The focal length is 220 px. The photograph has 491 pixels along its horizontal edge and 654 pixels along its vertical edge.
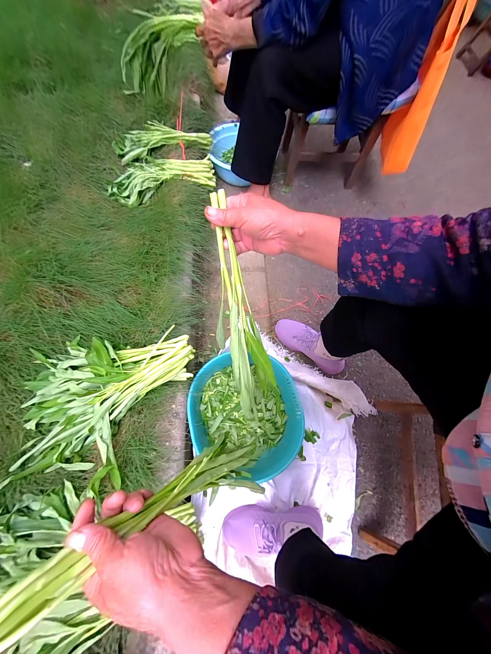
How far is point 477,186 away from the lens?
1.018m

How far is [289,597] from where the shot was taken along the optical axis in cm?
18.4

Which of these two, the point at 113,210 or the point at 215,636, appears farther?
the point at 113,210

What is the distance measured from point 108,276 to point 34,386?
1.145ft

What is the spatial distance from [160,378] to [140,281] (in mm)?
334

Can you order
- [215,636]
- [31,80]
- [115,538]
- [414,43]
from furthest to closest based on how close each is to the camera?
[31,80]
[414,43]
[115,538]
[215,636]

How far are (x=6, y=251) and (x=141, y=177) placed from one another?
50.0 cm

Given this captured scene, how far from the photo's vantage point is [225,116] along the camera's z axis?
1.204 meters

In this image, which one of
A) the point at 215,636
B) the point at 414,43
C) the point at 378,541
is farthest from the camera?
the point at 414,43

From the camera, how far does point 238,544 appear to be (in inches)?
20.57

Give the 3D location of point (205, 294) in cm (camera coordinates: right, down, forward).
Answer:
(-14.4, -11.9, 79.1)

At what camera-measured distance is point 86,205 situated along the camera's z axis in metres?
0.814

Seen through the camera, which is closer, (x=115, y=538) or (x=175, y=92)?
(x=115, y=538)

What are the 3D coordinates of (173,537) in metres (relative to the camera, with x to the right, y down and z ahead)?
(-0.070, 0.204, 0.211)

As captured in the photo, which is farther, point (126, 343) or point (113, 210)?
point (113, 210)

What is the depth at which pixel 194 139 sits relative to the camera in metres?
0.886

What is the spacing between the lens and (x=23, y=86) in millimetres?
960

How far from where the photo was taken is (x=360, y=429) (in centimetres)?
65.2

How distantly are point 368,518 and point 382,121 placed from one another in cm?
123.5

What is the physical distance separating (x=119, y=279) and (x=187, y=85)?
1061 mm

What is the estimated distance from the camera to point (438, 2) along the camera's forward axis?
537mm

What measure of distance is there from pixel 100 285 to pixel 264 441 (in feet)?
2.200

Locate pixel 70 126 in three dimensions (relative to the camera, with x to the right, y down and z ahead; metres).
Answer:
(-0.750, -0.858, 0.932)
